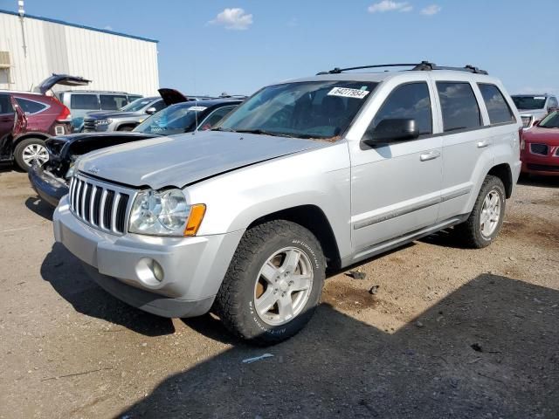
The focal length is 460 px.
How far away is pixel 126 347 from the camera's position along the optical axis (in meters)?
3.02

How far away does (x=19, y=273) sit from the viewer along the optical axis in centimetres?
427

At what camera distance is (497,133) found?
4.73m

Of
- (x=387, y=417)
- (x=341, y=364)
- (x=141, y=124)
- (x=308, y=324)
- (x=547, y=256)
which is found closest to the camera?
(x=387, y=417)

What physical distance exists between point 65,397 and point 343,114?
259cm

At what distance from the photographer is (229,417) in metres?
2.35

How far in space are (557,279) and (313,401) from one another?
288 cm

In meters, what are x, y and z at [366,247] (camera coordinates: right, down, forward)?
(0.65, 0.29, 3.49)

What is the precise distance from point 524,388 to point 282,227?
1.64 meters

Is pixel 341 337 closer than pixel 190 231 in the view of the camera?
No

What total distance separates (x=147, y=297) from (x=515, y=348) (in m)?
2.34

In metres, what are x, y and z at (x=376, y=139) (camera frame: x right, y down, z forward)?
(0.70, -0.51, 3.35)

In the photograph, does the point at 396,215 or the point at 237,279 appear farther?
the point at 396,215

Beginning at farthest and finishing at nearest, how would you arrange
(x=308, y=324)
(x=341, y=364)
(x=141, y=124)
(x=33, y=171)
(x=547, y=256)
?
(x=141, y=124) > (x=33, y=171) > (x=547, y=256) > (x=308, y=324) > (x=341, y=364)

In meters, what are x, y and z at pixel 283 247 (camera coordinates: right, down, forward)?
(0.02, 0.24, 2.90)

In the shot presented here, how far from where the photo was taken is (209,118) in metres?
7.17

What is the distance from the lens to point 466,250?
500cm

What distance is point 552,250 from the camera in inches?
198

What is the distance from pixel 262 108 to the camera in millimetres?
4133

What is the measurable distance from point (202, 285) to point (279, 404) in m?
0.75

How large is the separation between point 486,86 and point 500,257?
179 centimetres

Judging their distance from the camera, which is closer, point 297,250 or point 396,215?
point 297,250

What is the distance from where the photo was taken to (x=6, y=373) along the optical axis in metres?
2.72
